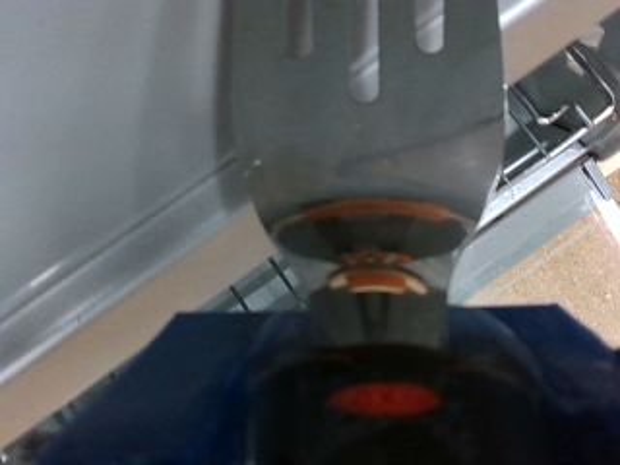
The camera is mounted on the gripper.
<question>nearer the camera? the spot at pixel (582, 103) or the spot at pixel (105, 28)
a) the spot at pixel (582, 103)
b) the spot at pixel (105, 28)</question>
<answer>b) the spot at pixel (105, 28)</answer>
<question>What distance separates the spot at pixel (566, 235) from the camera?
a) 29.0 cm
b) 20.2 cm</question>
<answer>a) 29.0 cm</answer>
<question>Which is at a greater distance from the camera, the spot at pixel (328, 57) or the spot at pixel (39, 419)?
a) the spot at pixel (328, 57)
b) the spot at pixel (39, 419)</question>
<answer>b) the spot at pixel (39, 419)</answer>
<question>How far does the spot at pixel (328, 57) sit from the spot at pixel (39, 419)?
a) 2.2 cm
b) 9.7 cm
c) 1.1 cm
d) 4.7 cm</question>
<answer>b) 9.7 cm</answer>
<question>Camera distance of the spot at pixel (24, 196)?
a) 11.3 cm
b) 19.9 cm
c) 35.1 cm
d) 6.4 cm</question>
<answer>a) 11.3 cm</answer>
<question>Find the distance between the spot at pixel (245, 33) and the camera.
a) 10.8 cm
b) 6.2 cm</question>
<answer>a) 10.8 cm</answer>
<question>If you measured straight from the spot at pixel (245, 33) to the spot at pixel (105, 28) with a ruler, what would you get?</question>
<answer>3.0 cm</answer>
